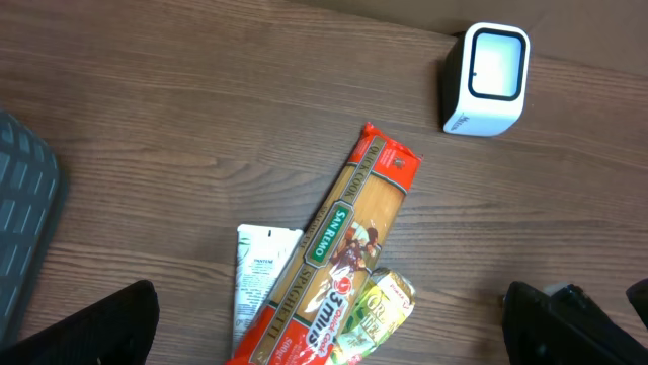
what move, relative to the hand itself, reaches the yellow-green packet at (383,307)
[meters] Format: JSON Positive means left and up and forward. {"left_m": -0.060, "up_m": -0.194, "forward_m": 0.179}
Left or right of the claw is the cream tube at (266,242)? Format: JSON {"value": "left"}
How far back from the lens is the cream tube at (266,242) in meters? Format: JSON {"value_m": 0.371}
